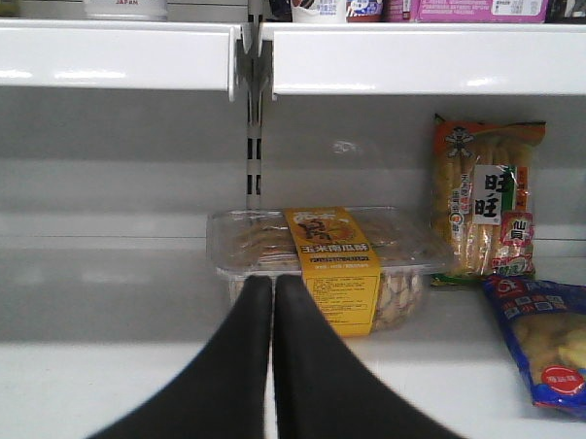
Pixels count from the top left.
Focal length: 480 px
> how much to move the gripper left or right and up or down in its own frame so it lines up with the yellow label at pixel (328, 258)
right by 5.3 centimeters, down by 14.6 centimeters
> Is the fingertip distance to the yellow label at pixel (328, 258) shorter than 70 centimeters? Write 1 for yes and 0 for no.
1
